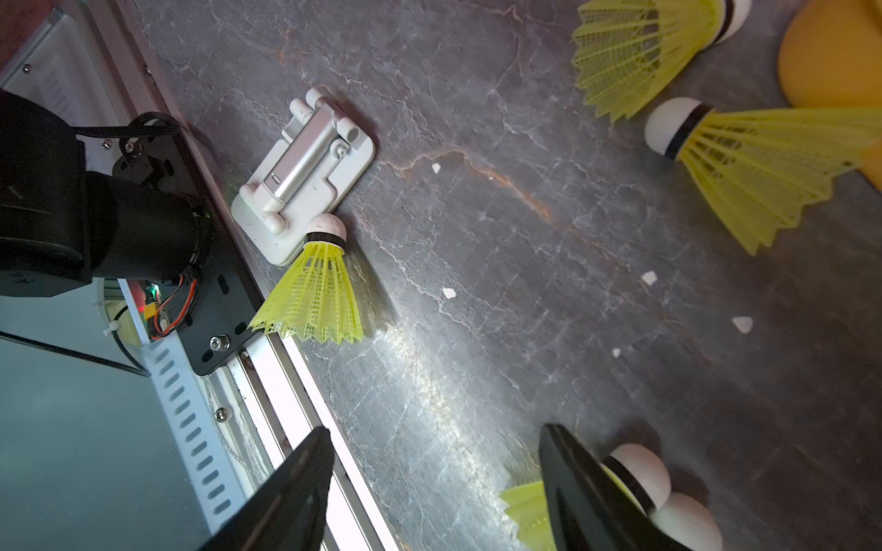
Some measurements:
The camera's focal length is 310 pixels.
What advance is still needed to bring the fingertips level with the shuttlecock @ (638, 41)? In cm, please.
13.9 cm
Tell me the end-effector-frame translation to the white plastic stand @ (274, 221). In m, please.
Left by 0.111 m, up by 0.022 m, forward by 0.138 m
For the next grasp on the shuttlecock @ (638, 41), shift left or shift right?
Right
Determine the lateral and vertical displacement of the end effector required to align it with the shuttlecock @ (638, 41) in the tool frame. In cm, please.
Right by 10.8 cm, up by 11.6 cm
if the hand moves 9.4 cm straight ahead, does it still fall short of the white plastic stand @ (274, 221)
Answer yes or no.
Yes
